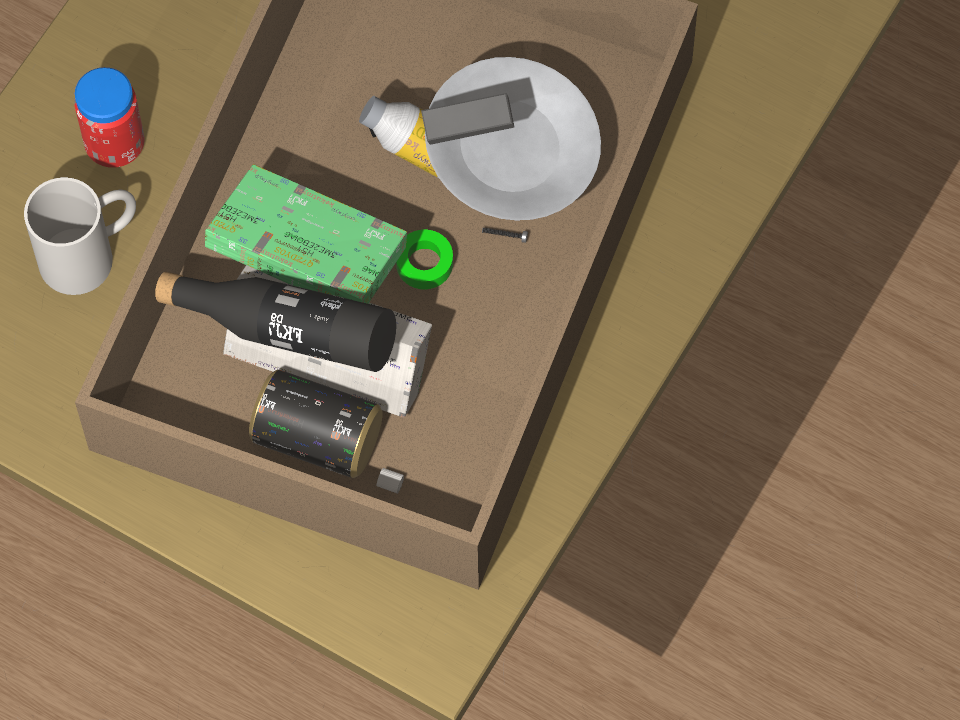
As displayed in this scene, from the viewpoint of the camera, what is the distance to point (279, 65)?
3552mm

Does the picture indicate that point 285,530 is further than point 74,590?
No

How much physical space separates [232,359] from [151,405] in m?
0.090

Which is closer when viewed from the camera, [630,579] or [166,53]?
[166,53]

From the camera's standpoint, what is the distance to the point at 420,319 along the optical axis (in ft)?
11.287

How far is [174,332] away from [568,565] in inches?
38.36

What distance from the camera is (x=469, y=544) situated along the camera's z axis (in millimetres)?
3228

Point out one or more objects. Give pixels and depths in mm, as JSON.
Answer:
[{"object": "cap", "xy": [390, 480], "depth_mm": 3355}, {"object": "plate", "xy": [524, 153], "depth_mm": 3458}]

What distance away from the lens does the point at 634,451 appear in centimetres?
433.8

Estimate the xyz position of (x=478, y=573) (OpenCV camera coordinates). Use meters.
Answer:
(-0.001, 0.199, 3.293)

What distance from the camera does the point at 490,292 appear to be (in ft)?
11.323

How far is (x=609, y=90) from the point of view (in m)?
3.538

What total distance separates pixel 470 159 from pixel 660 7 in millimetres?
238

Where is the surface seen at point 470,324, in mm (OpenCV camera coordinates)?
(-9, -34, 3438)

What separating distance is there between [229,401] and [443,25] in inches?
18.04

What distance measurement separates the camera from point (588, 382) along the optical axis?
3416 millimetres

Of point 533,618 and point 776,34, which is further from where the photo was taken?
point 533,618

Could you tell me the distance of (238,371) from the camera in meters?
3.420
